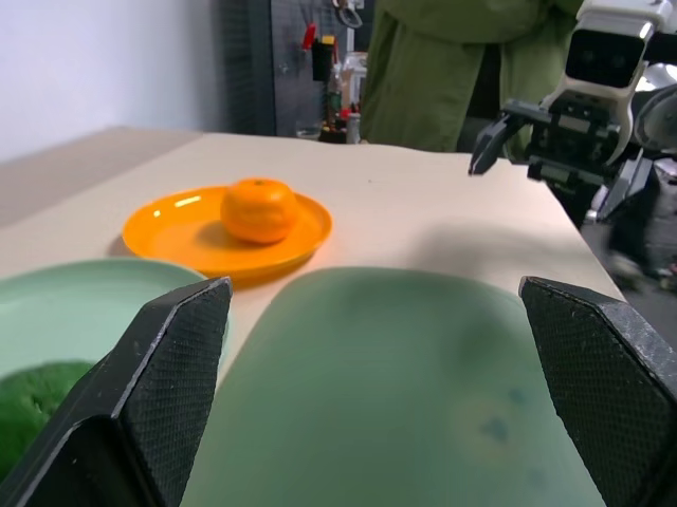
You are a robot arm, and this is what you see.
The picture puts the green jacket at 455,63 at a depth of 84.3 centimeters.
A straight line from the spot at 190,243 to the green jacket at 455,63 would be 70.0 centimeters long.
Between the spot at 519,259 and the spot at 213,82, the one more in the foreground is the spot at 519,259.
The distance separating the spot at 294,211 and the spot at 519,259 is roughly 21.8 centimeters.
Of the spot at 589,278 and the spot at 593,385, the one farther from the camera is the spot at 589,278.
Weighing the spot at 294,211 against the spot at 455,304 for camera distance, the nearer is the spot at 455,304.
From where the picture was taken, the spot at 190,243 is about 38.8 centimeters away.
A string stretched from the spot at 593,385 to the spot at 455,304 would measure 25.2 centimeters.
